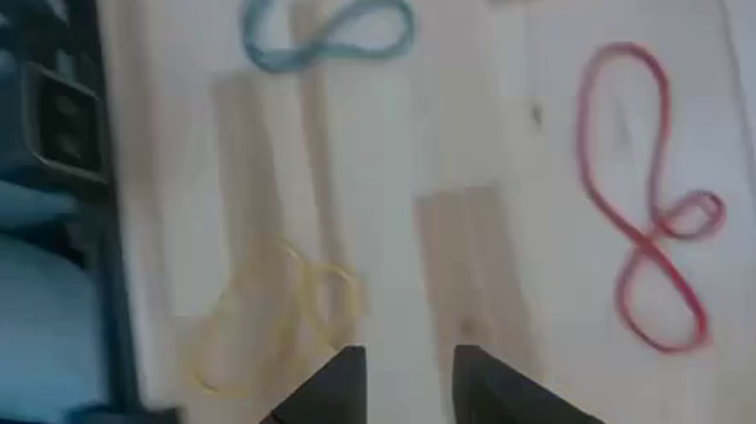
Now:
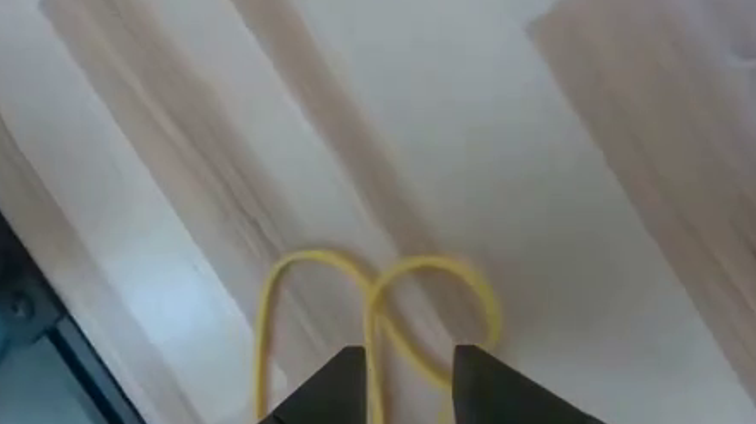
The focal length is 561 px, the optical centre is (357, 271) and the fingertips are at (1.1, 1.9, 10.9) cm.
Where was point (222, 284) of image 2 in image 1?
[228, 243]
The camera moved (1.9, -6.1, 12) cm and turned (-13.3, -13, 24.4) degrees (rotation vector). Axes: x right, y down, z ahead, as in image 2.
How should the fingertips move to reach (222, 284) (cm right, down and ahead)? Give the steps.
Same point in image 1: (228, 243)
Lens distortion: small
Corrected for the turn = (228, 243) rotated by (13.3, 13, -24.4) degrees = (325, 145)
Shift in y = 145 − 284 = -139 px
Pixels from centre = 145 − 271 = -126 px
Depth = (focal length × move down − pixels from centre × move ahead) / shift = (561 × (-6.1) − (-126) × 12) / (-139) = (-3422.1 − (-1512)) / (-139) = -1910.1 / (-139) = 13.7 cm
Right of the camera = (x − centre x) × depth / focal length = (222 − 357) × 13.7 / 561 = -3.3 cm
Down from the camera = (y − centre y) × depth / focal length = (284 − 271) × 13.7 / 561 = 0.3 cm
From the fingertips = (right, down, depth) − fingertips = (-3.3, 0.3, 13.7) − (1.1, 1.9, 10.9) = (-4.4, -1.6, 2.8) cm
Would closing now pinch that exact spot? no
